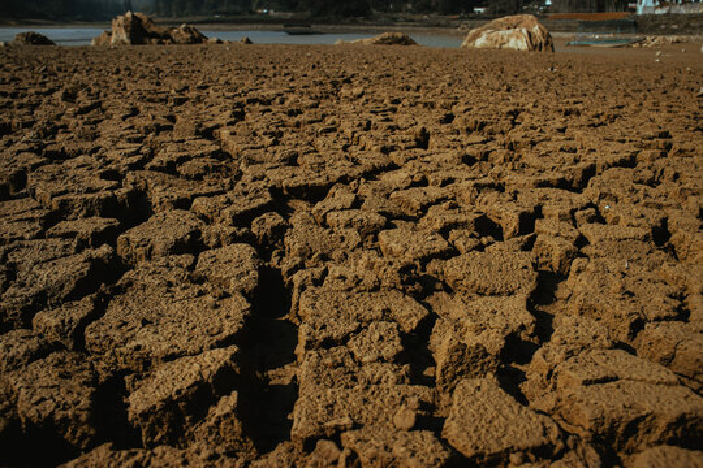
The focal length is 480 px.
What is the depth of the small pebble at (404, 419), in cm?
117.2
